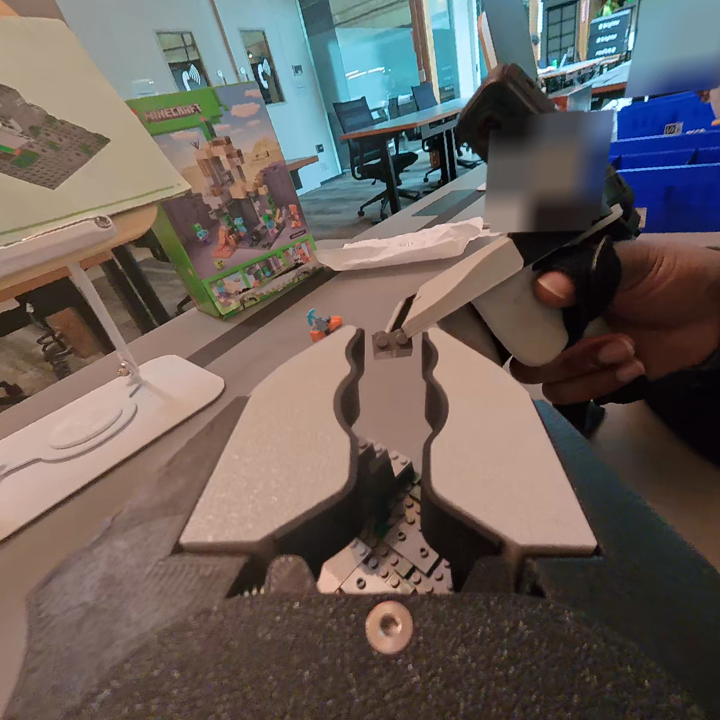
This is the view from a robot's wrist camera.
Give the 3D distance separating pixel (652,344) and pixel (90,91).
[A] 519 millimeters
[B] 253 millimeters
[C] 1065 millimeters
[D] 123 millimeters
[A] 519 millimeters
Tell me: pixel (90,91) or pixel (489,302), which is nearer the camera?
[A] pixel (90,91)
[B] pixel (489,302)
[B] pixel (489,302)
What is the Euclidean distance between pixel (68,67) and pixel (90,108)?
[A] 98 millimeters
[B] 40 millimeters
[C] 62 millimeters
[B] 40 millimeters
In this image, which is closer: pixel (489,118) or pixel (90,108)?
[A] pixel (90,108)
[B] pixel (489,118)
[B] pixel (489,118)
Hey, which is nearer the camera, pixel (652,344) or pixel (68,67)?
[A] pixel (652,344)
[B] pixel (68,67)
[A] pixel (652,344)
